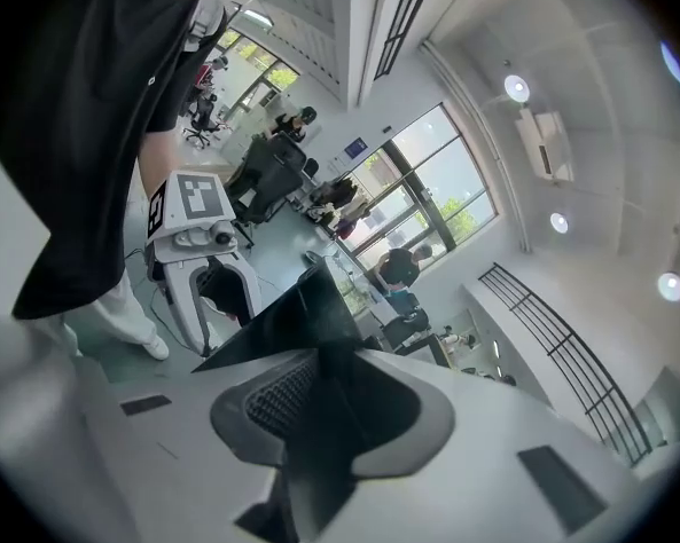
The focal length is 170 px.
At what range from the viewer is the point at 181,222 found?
0.14m

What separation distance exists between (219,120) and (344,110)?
117.50 inches

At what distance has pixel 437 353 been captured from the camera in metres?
0.33

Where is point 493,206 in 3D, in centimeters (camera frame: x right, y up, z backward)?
(456.3, 187.1, -398.0)

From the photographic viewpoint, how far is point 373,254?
496.8 centimetres

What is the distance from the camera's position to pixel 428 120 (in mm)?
3124

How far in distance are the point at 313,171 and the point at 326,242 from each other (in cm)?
163.5

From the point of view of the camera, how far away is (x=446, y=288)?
16.072ft

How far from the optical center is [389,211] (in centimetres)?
438.6

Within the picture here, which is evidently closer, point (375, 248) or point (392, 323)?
point (392, 323)

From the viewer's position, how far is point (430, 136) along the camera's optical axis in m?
3.33

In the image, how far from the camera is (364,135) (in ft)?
10.61

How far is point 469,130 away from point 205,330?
5614 millimetres

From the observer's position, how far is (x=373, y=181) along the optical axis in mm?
3987

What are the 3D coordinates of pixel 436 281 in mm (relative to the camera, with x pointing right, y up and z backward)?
(2870, -304, -4813)

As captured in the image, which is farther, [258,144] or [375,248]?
[375,248]

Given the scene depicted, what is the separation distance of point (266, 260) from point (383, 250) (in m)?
3.61

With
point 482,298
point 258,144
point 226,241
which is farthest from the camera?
point 482,298

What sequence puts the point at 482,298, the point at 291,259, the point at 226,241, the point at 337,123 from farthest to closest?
the point at 482,298 → the point at 337,123 → the point at 291,259 → the point at 226,241

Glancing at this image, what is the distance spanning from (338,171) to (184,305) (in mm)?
4214

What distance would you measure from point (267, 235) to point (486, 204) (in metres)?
5.78

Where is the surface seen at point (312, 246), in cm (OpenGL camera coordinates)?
(-53.7, 48.1, -333.2)

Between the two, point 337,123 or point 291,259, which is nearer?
point 291,259
